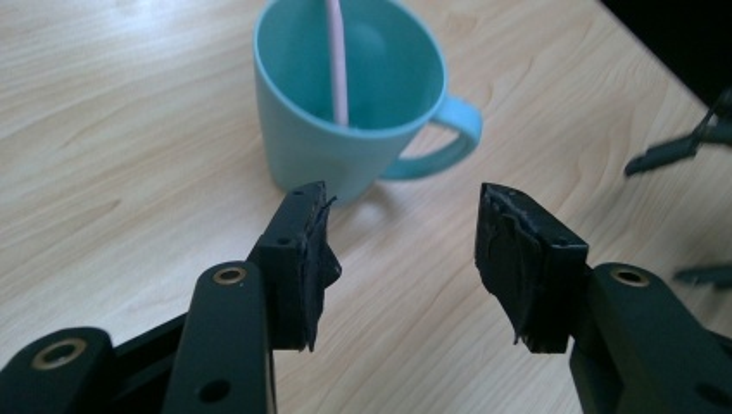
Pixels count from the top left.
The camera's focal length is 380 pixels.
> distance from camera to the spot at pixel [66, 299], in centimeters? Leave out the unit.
18.8
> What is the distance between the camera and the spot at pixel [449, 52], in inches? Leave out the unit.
13.0
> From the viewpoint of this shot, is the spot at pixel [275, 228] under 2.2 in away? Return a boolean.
false
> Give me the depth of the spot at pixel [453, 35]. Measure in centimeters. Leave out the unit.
33.9
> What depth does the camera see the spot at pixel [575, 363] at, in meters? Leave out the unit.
0.073
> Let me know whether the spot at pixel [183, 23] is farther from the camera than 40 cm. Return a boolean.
false
